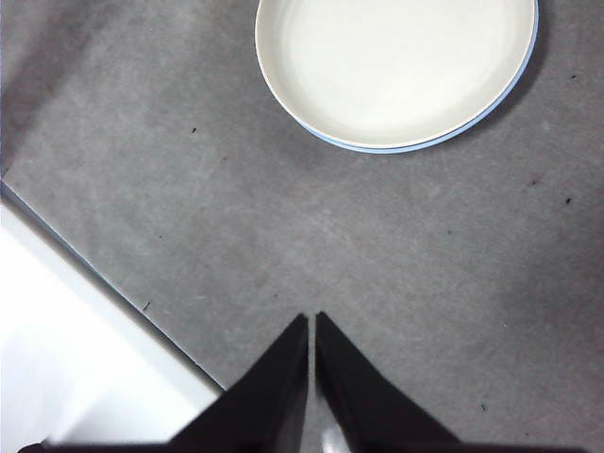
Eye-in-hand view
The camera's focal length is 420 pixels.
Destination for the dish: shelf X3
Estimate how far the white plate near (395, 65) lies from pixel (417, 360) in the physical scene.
Somewhere around 22.2 cm.
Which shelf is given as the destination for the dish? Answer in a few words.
Shelf X3
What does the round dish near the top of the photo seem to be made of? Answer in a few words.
Plastic or ceramic
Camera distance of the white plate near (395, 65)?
Depth: 33.5 cm.
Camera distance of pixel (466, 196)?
The camera is 30.5 cm from pixel (466, 196).
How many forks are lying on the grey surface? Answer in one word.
Zero
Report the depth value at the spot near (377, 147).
The camera is 30.7 cm from the spot near (377, 147).
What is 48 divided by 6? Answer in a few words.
Eight
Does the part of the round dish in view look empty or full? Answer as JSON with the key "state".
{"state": "empty"}
